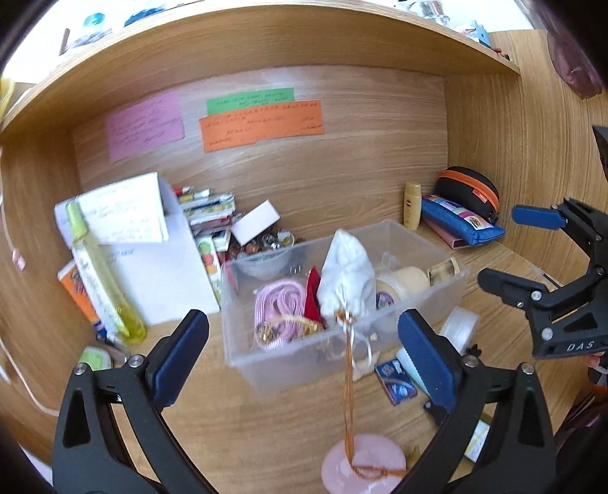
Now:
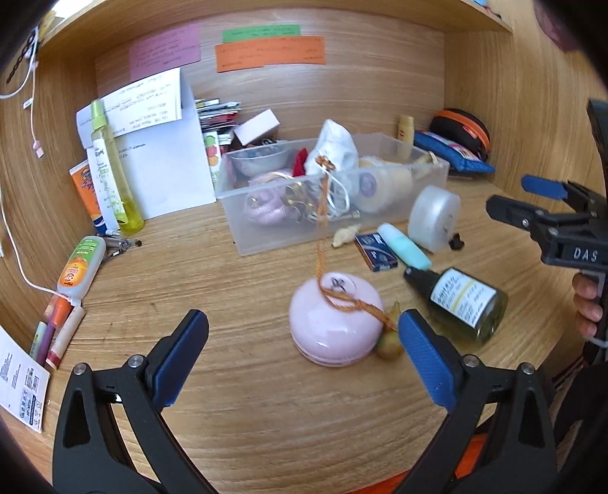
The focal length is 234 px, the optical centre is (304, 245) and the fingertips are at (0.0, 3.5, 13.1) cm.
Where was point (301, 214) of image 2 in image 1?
[319, 355]
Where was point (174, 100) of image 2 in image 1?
[156, 217]
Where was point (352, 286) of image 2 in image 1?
[378, 451]
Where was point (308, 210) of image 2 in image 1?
[326, 352]
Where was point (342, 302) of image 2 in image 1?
[370, 472]
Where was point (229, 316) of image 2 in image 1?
[260, 463]
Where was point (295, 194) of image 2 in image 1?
[313, 341]
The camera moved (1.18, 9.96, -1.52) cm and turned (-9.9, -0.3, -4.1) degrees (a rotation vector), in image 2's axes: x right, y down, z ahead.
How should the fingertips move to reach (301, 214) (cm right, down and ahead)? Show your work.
Same point in image 1: (319, 355)
Lens distortion: too large to triangulate
Depth by eye ≈ 22.3 cm
Right of the camera = (x - centre x) · depth / focal length = (301 - 304) · 22.3 / 234 = -0.3 cm
Down from the camera = (y - centre y) · depth / focal length = (214 - 245) · 22.3 / 234 = -3.0 cm
From the fingertips = (right, down, depth) - fingertips = (-0.3, -3.0, 22.3) - (0.0, 3.5, 13.1) = (-0.3, -6.5, 9.2) cm
Would closing now pinch that exact spot? no
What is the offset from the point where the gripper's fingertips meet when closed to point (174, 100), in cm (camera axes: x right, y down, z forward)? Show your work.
Same point in image 1: (156, 217)
Lens distortion: too large to triangulate
Depth by eye ≈ 20.5 cm
Right of the camera ≈ -15.3 cm
Down from the camera ≈ -17.2 cm
From the fingertips = (right, down, depth) - fingertips = (-15.3, -17.2, 20.5) - (0.0, 3.5, 13.1) = (-15.3, -20.7, 7.4) cm
Would closing now pinch that exact spot? no
